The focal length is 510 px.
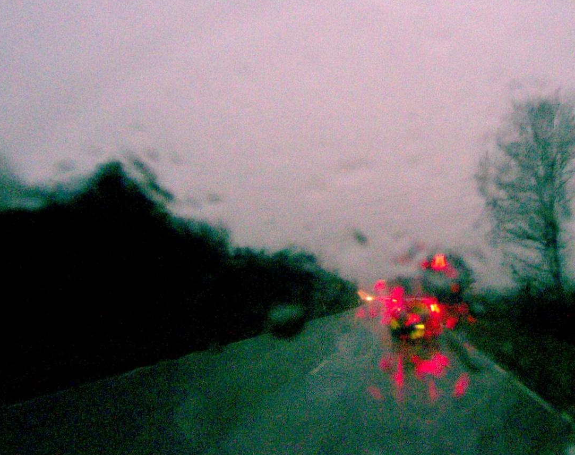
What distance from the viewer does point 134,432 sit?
6327 millimetres

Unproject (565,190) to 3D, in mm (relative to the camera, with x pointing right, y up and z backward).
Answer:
(17818, 2570, -30752)

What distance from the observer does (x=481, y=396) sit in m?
6.92

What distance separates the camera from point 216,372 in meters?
11.0

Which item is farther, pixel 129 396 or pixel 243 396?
pixel 129 396

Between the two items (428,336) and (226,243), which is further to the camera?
(226,243)

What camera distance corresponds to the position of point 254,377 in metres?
9.79

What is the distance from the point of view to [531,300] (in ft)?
89.5

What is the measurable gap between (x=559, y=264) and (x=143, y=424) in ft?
101

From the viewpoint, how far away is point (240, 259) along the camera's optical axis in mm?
39887

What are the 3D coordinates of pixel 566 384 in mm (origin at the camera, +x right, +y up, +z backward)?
(4674, -2576, -7740)

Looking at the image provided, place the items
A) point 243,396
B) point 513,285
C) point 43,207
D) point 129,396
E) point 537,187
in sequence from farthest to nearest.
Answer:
point 537,187 > point 513,285 > point 43,207 > point 129,396 > point 243,396

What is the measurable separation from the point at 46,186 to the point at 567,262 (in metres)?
28.3

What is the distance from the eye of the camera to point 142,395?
845 cm

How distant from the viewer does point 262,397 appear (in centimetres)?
790

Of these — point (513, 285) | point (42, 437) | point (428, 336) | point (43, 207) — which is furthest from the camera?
point (513, 285)

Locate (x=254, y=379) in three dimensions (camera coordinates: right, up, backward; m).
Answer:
(-0.57, -2.76, -9.57)

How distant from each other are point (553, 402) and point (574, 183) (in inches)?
1348

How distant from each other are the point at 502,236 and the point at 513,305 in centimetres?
949

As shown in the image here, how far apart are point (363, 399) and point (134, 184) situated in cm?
2069

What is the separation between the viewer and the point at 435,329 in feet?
51.7

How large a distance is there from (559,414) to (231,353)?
10.3 metres

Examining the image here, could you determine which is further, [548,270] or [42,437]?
[548,270]
